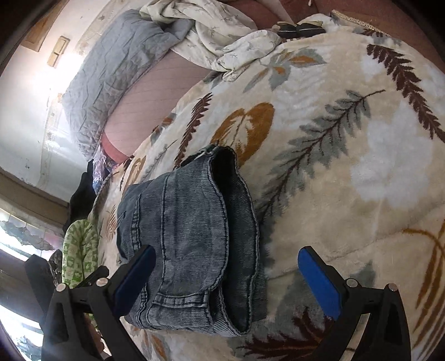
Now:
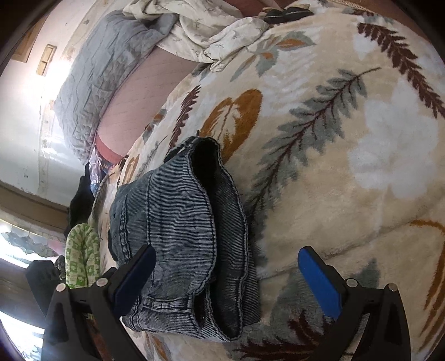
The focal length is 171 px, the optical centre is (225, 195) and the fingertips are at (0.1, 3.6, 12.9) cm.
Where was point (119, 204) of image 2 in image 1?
[130, 203]
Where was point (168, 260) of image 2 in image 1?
[180, 259]
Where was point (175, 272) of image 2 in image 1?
[188, 270]
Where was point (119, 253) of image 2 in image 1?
[129, 250]
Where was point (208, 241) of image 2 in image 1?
[221, 242]
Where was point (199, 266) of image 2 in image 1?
[212, 265]
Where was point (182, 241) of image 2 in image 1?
[196, 241]
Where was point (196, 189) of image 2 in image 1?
[213, 194]
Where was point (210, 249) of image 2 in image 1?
[223, 250]
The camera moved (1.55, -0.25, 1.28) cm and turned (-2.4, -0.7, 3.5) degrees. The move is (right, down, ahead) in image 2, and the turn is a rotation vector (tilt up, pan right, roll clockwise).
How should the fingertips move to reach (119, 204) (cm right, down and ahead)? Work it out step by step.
Match in image 1: (130, 203)
Lens distortion: too large to triangulate
Depth ≈ 18.7 cm
Right of the camera ≈ -13.5 cm
Down from the camera ≈ 1.2 cm
Offset = (right, down, depth) − fingertips = (-13.5, 1.2, 18.7) − (0.1, 3.6, 12.9) = (-13.6, -2.4, 5.8) cm
Between the fingers? no
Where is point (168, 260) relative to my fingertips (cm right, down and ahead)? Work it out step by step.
Match in image 1: (180, 259)
Lens distortion: too large to triangulate
Depth ≈ 14.6 cm
Right of the camera ≈ -5.4 cm
Down from the camera ≈ 6.1 cm
Offset = (right, down, depth) − fingertips = (-5.4, 6.1, 14.6) − (0.1, 3.6, 12.9) = (-5.5, 2.5, 1.7) cm
Between the fingers? no
